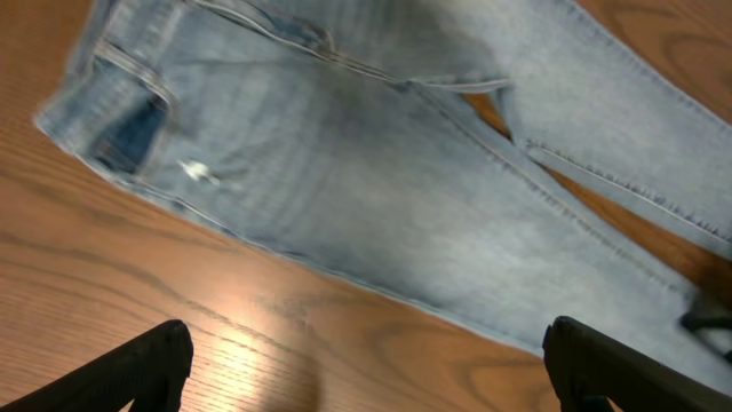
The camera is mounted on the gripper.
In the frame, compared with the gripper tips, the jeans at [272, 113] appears higher.
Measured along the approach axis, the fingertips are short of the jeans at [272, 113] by 312 mm.
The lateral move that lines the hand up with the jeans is 99 mm to the left.
